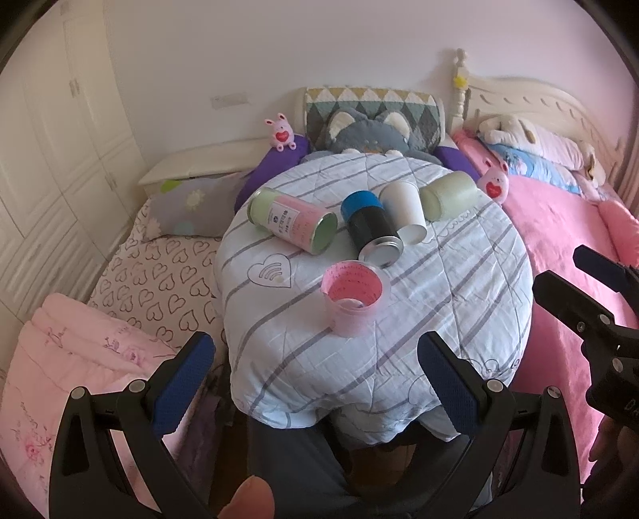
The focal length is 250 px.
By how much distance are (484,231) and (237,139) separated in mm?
1531

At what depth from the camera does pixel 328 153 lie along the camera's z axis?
3.275 feet

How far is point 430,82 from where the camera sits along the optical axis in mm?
941

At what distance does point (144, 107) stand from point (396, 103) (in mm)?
1727

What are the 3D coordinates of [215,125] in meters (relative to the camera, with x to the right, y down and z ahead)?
(-0.647, -0.900, 1.354)

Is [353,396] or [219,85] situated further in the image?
[219,85]

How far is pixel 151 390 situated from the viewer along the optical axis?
6.2cm

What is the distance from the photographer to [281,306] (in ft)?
1.02

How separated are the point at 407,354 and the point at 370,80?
4.367 feet

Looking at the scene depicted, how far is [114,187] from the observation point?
134.8cm

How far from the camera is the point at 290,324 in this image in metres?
0.29

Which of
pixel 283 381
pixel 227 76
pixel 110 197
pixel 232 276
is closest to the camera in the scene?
pixel 283 381

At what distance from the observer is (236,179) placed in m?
1.08

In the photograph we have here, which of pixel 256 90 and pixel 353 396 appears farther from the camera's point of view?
pixel 256 90

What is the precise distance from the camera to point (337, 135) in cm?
99.6

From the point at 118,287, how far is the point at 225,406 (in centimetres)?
81.3

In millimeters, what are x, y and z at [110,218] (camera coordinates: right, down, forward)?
(-1526, -329, 1363)

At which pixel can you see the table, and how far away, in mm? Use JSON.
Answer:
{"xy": [459, 304], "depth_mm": 286}
